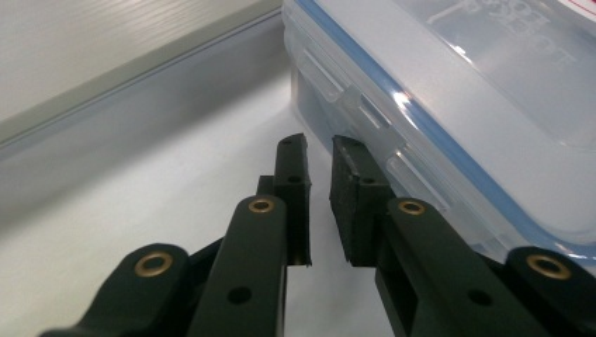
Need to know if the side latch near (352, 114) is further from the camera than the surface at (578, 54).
No.
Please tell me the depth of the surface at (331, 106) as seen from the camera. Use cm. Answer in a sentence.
The surface at (331, 106) sits 11.1 cm from the camera.
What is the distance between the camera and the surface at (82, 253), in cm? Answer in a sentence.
Looking through the camera, the surface at (82, 253) is about 12.4 cm away.
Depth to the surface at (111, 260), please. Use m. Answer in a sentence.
The surface at (111, 260) sits 0.123 m from the camera.
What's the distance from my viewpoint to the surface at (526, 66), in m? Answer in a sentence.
Along the camera's viewing axis, the surface at (526, 66) is 0.179 m out.
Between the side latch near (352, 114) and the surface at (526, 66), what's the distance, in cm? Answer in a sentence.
The side latch near (352, 114) and the surface at (526, 66) sit about 14.7 cm from each other.
